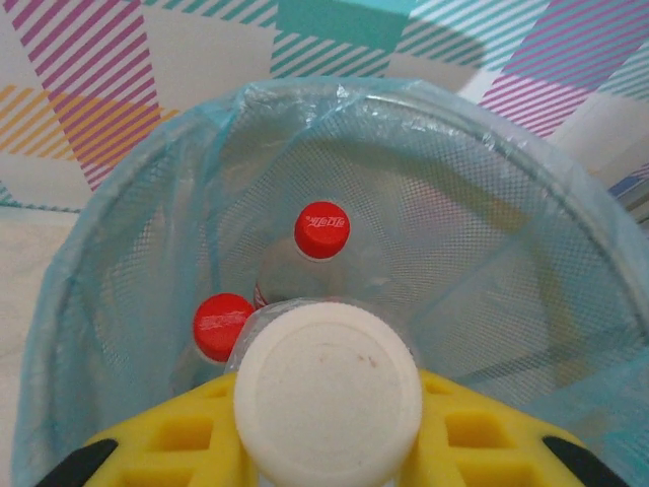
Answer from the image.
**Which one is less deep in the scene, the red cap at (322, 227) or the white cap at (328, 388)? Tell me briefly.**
Should be the white cap.

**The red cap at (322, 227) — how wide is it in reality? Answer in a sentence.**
I'd say 2.9 cm.

